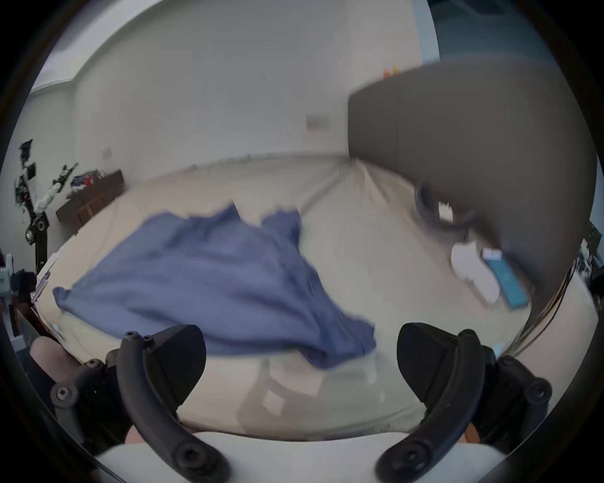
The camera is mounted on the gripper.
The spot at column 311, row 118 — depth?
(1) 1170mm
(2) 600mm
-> (1)
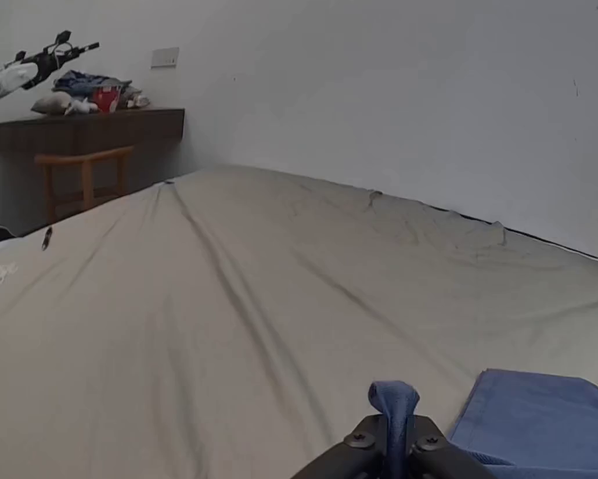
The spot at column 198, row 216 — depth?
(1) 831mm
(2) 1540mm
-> (1)
